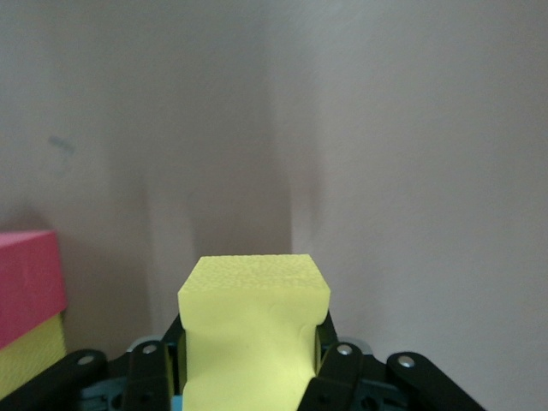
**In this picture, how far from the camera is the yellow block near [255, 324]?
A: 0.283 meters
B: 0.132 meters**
B: 0.132 meters

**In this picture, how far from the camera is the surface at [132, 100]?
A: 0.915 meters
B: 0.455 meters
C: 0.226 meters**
C: 0.226 meters

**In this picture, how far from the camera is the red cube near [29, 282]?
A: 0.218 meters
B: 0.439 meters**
A: 0.218 meters

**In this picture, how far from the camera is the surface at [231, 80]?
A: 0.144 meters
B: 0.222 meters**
B: 0.222 meters

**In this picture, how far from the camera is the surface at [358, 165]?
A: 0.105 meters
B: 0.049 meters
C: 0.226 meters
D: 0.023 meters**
C: 0.226 meters

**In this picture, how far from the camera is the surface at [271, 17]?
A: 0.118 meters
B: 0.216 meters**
B: 0.216 meters

